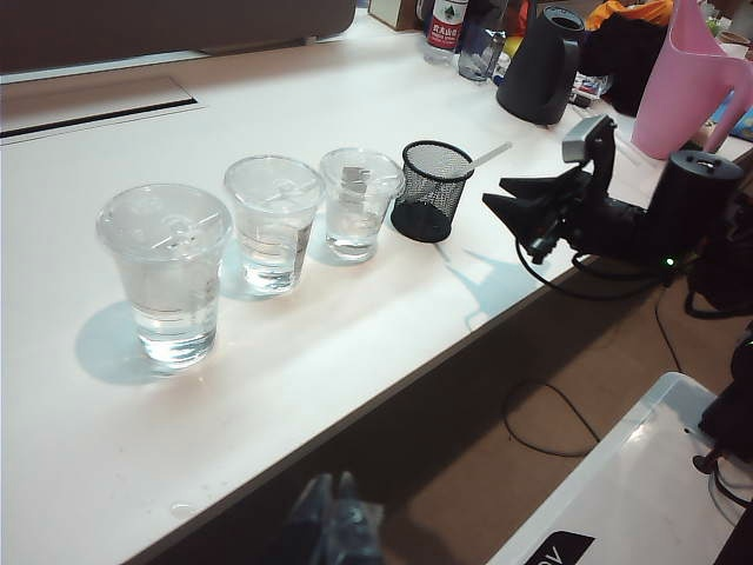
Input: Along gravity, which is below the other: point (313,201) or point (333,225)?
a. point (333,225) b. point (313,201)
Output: a
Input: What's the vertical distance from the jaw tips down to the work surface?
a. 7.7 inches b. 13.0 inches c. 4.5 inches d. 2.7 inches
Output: b
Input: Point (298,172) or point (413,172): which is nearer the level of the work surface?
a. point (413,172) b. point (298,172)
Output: a
